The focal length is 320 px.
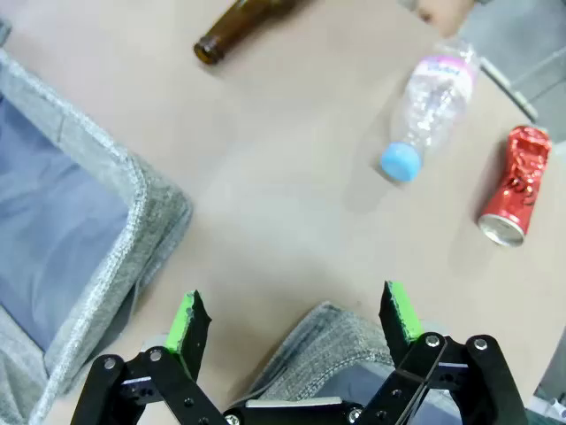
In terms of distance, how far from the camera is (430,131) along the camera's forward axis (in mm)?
250

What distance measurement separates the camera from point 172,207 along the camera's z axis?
210 millimetres

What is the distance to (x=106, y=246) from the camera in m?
0.229

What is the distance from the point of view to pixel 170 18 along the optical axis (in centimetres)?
25.8

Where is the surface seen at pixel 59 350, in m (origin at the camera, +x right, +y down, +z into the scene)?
(-0.183, 0.107, 0.203)

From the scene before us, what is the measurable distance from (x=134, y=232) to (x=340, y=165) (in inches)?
6.97

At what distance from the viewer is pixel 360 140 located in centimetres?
26.9

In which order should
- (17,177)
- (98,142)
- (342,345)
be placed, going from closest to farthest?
1. (98,142)
2. (342,345)
3. (17,177)

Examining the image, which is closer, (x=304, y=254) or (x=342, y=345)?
(x=342, y=345)

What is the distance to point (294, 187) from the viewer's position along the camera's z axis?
0.257 meters

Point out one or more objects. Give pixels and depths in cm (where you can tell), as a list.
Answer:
- red can (515,185): 24.8 cm
- table (266,178): 25.5 cm
- clear bottle (432,106)

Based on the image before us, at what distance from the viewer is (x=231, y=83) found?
0.259 m

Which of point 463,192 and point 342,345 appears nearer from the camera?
point 342,345

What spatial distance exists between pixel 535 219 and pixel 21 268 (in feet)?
1.729

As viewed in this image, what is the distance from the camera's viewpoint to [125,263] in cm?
14.8

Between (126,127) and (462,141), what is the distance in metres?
0.316

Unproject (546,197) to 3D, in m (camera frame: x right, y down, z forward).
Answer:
(0.314, -0.026, 0.295)

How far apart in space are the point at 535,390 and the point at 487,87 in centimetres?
37.6
